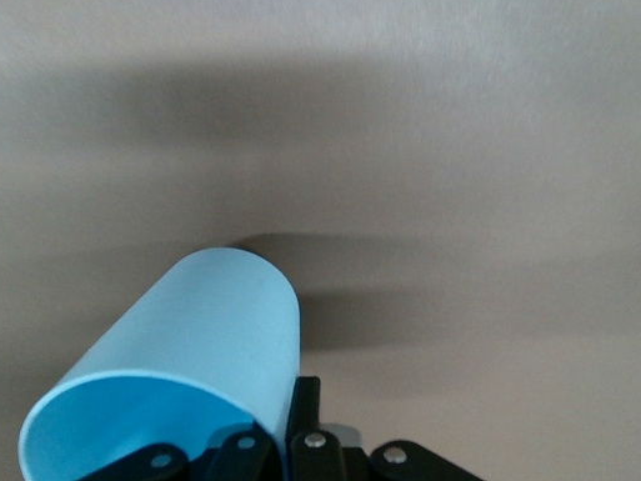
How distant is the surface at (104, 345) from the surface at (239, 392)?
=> 4.4 cm
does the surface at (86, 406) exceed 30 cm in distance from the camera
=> no
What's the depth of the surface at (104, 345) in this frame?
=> 14.0 cm
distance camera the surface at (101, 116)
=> 19.3 cm
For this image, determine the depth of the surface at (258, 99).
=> 18.9 cm
